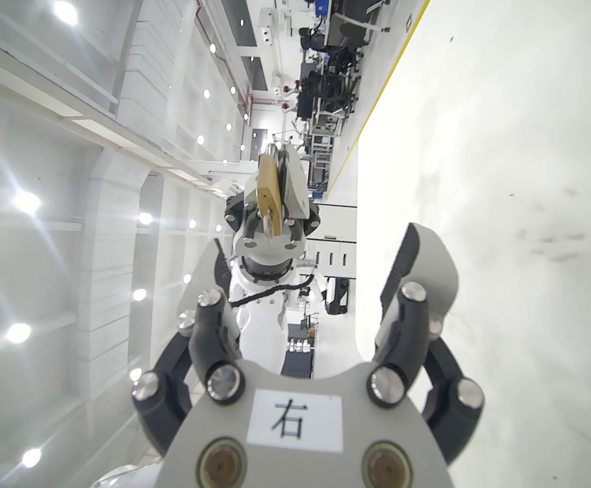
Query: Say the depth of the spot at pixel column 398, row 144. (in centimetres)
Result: Estimated at 36.5 centimetres.
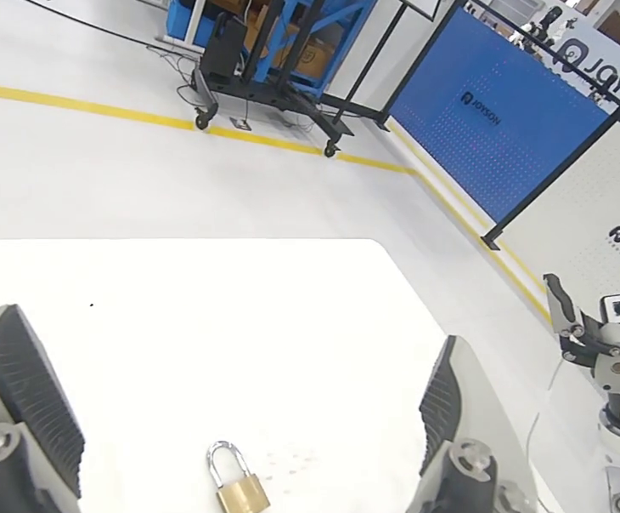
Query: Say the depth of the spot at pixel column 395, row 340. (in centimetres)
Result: Estimated at 65.3 centimetres.
